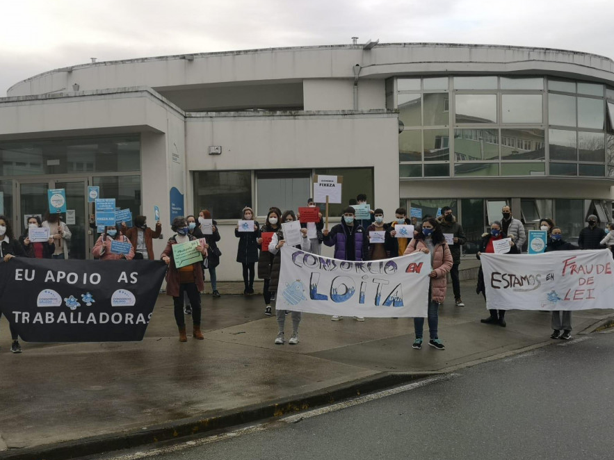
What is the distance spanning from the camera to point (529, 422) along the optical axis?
18.3 feet

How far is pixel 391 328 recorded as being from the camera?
10.1 metres

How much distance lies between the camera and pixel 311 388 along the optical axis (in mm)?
6517

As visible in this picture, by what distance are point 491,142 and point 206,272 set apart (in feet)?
44.4

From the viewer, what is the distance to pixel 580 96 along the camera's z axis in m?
24.8

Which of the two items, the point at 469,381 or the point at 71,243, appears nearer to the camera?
the point at 469,381

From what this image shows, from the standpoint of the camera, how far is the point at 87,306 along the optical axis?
8.16 metres

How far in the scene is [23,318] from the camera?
26.5 feet

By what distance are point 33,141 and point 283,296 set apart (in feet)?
29.5

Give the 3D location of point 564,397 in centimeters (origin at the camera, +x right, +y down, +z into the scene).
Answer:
(267, 174, 641)

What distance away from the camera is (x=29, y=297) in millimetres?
8096

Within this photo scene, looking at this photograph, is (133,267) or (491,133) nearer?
(133,267)

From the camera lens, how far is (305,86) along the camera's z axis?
2434 cm

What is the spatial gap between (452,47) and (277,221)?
55.0ft

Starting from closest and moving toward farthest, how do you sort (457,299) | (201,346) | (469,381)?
(469,381) → (201,346) → (457,299)

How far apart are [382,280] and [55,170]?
9255 mm

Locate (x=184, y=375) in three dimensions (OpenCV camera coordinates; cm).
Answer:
(-139, 166, 700)

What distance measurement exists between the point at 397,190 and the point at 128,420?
1080 centimetres

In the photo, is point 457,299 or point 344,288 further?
point 457,299

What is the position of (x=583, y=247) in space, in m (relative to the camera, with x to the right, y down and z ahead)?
(7.07, 0.45, 15.79)

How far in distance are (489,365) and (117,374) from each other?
15.3 feet

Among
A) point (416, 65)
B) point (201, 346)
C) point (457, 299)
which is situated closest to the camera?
point (201, 346)

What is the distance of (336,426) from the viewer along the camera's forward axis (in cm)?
556
